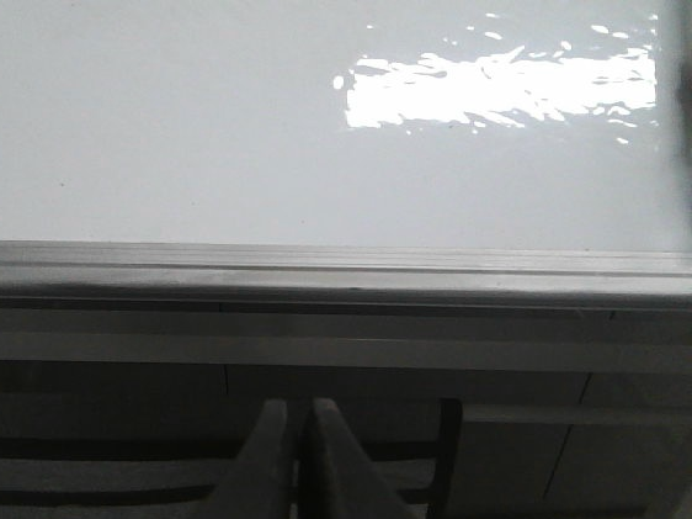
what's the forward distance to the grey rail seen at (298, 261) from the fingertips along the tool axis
about 12.6cm

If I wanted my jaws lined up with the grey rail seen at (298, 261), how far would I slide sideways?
0.2cm right

